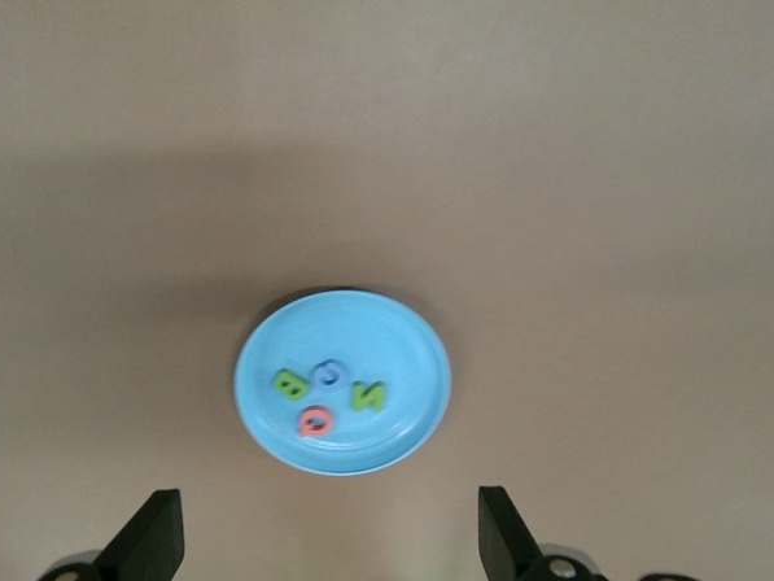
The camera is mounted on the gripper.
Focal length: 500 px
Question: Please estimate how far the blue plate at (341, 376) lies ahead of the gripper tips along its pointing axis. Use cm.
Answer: 31.3 centimetres.

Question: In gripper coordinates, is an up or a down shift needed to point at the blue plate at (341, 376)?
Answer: Down.

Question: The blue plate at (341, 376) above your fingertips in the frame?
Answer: Yes.

